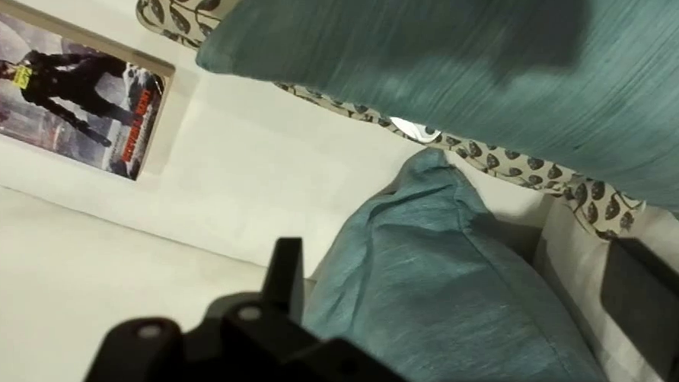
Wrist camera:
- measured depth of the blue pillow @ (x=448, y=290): 18.2 inches.
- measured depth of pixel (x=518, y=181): 18.4 inches.
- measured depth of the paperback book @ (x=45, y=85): 18.5 inches.
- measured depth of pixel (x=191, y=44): 16.2 inches.
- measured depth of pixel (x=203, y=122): 20.6 inches.
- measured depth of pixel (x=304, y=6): 10.4 inches.
